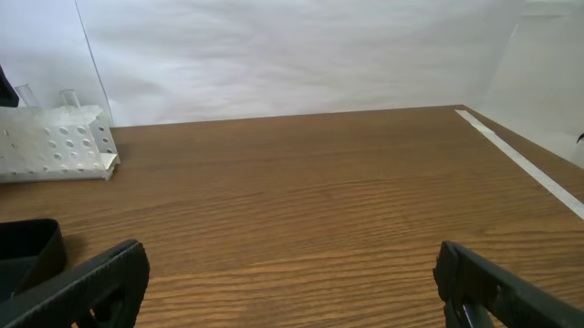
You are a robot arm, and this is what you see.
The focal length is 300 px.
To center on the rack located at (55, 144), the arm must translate left.
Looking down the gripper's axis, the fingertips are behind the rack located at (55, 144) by 10 inches.
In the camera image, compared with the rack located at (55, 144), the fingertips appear lower.
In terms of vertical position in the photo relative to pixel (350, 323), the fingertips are further up.
